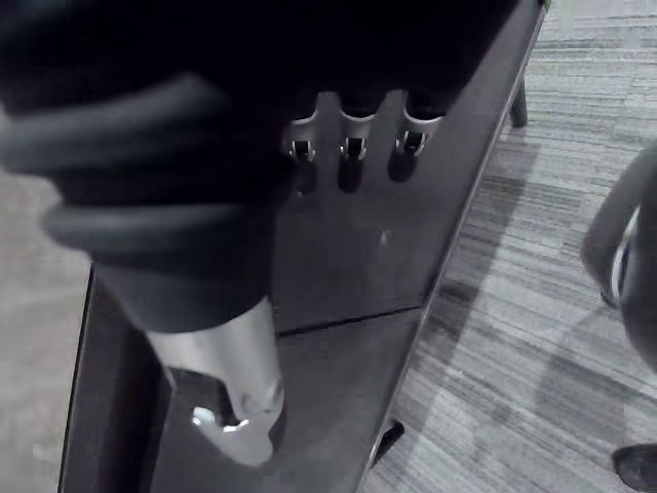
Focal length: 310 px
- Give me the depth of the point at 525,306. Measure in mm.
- 594 mm
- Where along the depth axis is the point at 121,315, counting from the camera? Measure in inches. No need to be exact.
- 5 in
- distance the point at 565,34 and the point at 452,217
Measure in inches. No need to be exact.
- 21 in
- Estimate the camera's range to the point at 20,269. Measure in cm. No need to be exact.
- 12 cm
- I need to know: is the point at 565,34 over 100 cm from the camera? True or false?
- false
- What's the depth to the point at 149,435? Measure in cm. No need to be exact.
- 17 cm
